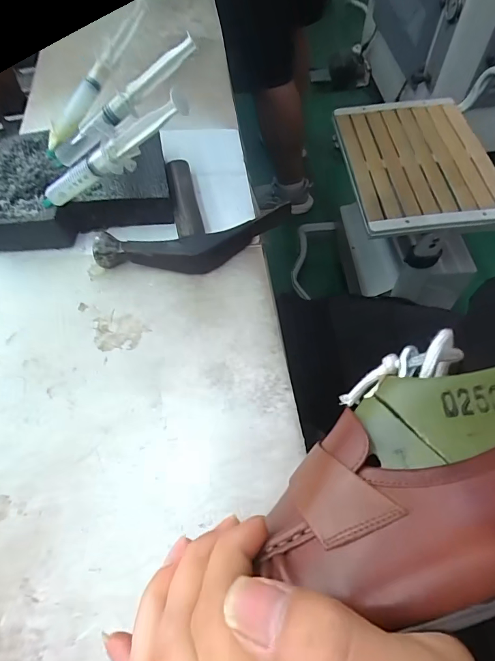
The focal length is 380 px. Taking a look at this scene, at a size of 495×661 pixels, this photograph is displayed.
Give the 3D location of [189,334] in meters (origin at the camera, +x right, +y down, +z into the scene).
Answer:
(-0.045, 0.003, 0.298)

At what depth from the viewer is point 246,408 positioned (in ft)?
0.879

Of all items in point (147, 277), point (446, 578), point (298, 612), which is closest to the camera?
point (298, 612)

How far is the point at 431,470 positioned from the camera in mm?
153

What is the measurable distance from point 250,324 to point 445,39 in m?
1.293

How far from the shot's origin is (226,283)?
318 mm

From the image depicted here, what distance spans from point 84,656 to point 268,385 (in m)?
0.184

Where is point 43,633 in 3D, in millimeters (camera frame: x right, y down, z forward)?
(-112, 165, 210)

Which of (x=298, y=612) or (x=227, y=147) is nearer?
(x=298, y=612)

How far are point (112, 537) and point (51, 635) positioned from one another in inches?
2.10

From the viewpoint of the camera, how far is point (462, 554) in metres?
0.136

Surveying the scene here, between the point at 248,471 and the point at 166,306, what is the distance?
0.469 ft

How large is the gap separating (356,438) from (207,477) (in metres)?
0.117

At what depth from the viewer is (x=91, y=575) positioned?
22.3cm

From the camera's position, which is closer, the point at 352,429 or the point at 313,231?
the point at 352,429

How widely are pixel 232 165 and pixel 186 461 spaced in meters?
0.297

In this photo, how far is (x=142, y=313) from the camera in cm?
30.8

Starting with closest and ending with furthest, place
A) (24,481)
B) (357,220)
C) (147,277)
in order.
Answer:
(24,481) < (147,277) < (357,220)

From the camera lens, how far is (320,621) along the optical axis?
10.8 centimetres

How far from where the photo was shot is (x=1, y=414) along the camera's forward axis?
0.891ft

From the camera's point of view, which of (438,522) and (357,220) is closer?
(438,522)

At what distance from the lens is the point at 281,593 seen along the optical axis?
119mm

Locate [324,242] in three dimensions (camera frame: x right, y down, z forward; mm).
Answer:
(242, -277, 1215)
